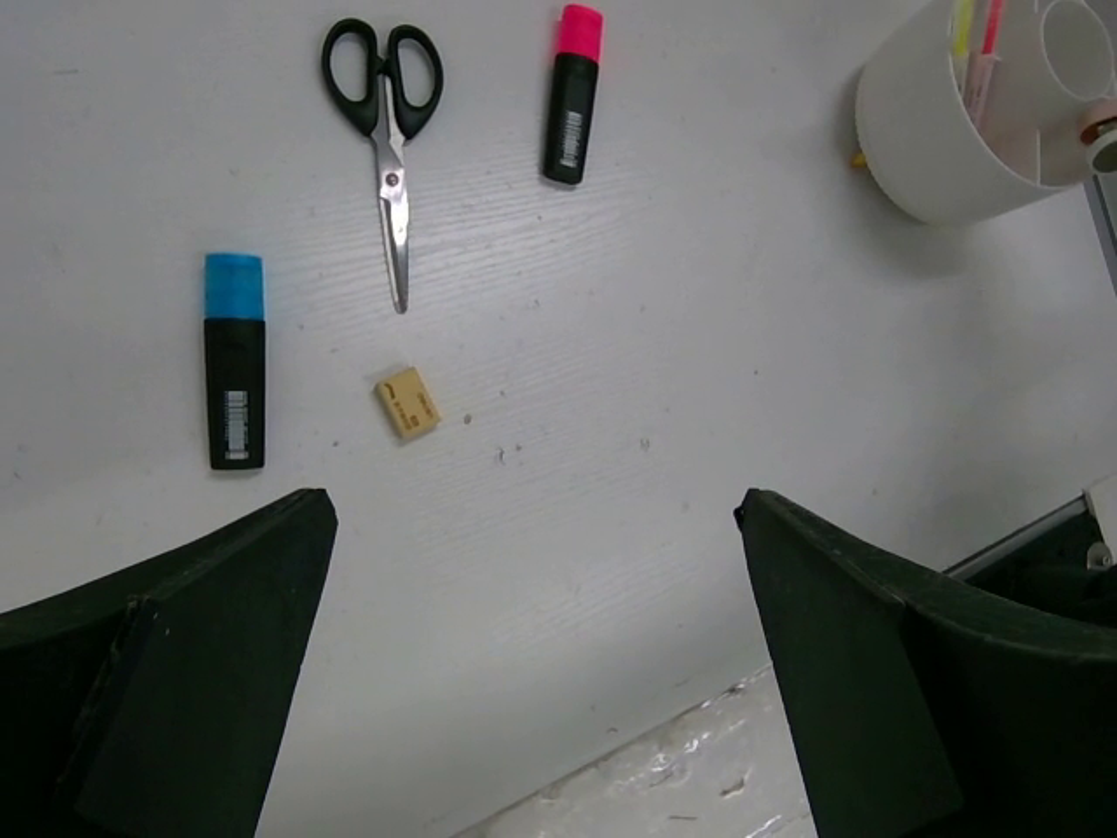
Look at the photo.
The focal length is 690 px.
If this image were rotated a full 360 degrees, on which side of the tan eraser would the blue-capped marker @ 234,362 be, left or right? Left.
Swiping on a touchscreen showing this image from the blue-capped marker @ 234,362 straight over to the tan eraser, would the swipe go left or right? Right.
If this photo were cropped to just its right half, would most of the tub @ 943,140 survive the crop? Yes.
